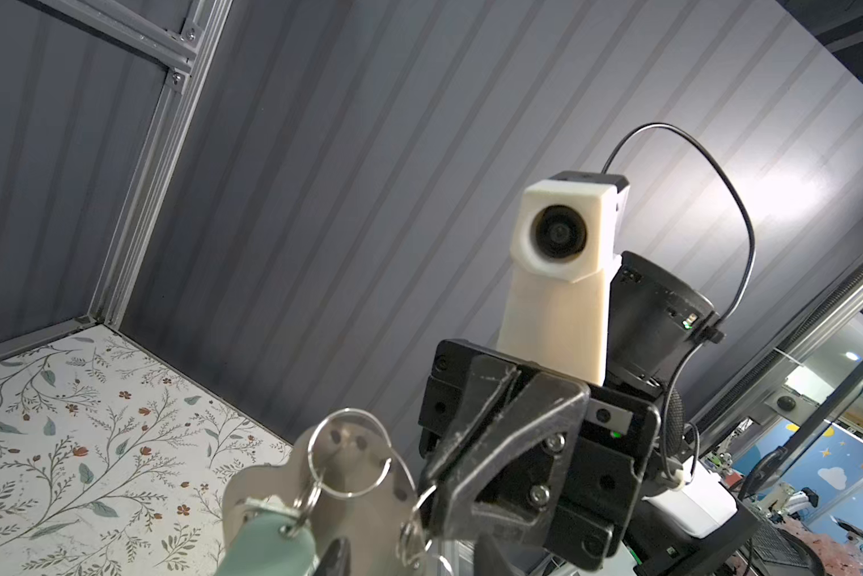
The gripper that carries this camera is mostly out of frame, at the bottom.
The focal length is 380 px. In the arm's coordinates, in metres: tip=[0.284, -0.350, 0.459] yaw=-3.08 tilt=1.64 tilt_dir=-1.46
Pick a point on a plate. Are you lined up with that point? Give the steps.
Plate: at (377, 524)
Going straight down, the gripper lands: below the picture
Error right in the picture ~ -0.005 m
Error up in the picture ~ 0.013 m
Picture right, in the arm's axes = (cos(yaw), sin(yaw)) = (cos(-3.08), sin(-3.08)) = (-0.998, -0.062)
Picture up, in the arm's axes = (-sin(yaw), cos(yaw)) = (0.062, -0.998)
Move = error right * picture right + error up * picture up = -0.005 * (-0.998, -0.062) + 0.013 * (0.062, -0.998) = (0.006, -0.013) m
New position = tip + move = (0.284, -0.350) + (0.006, -0.013) = (0.290, -0.363) m
Distance to move = sqrt(0.006**2 + (-0.013)**2) = 0.014 m
Lined up (within 0.02 m)? 0.014 < 0.02, so yes
